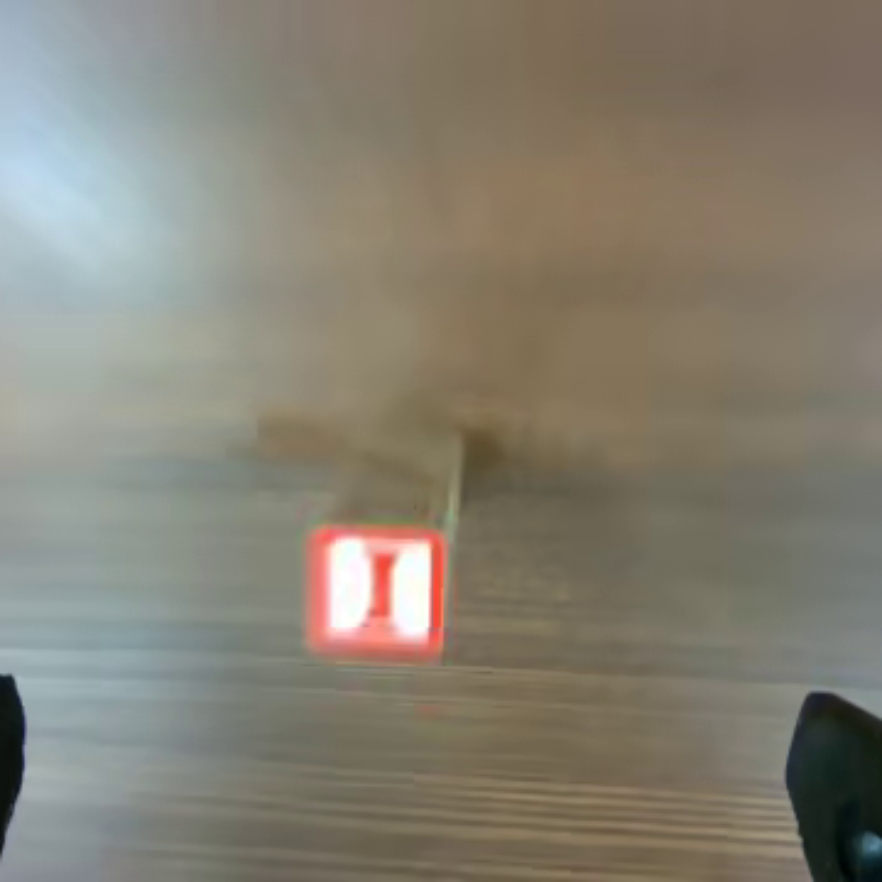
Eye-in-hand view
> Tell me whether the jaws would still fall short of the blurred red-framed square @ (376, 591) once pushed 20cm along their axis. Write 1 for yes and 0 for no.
0
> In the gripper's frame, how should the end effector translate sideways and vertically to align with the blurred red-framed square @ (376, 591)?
0.8cm to the left, 4.3cm down
